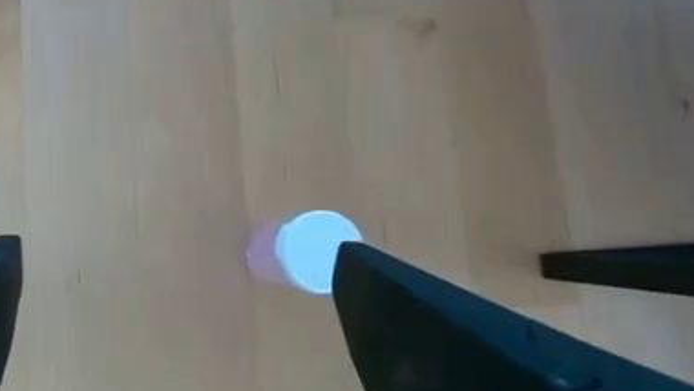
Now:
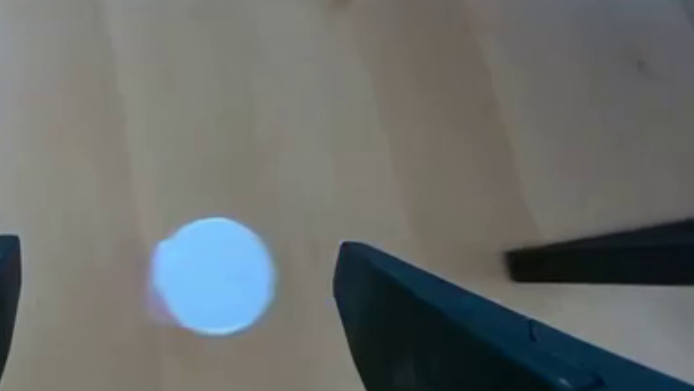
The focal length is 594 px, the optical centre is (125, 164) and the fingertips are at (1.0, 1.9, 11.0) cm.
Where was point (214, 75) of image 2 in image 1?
[315, 86]
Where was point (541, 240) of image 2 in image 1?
[572, 246]
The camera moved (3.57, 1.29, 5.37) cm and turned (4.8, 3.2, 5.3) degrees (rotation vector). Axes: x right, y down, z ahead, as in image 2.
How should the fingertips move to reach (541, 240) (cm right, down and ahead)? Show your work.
Match in image 1: (572, 246)
Lens distortion: small
Without the rotation = (572, 246) rotated by (-4.8, -3.2, -5.3) degrees = (535, 254)
Shift in y = 254 − 240 = 14 px
Pixels from centre = 254 − 164 = 90 px
Depth = (focal length × move down − pixels from centre × move ahead) ÷ shift = (594 × 1.29 − 90 × 5.37) ÷ 14 = (766.26 − 483.3) ÷ 14 = 282.96 ÷ 14 = 20.2 cm
Right of the camera ≈ 14.3 cm
Down from the camera ≈ 2.6 cm
Offset = (right, down, depth) − fingertips = (14.3, 2.6, 20.2) − (1.0, 1.9, 11.0) = (13.3, 0.7, 9.2) cm
Between the fingers? no
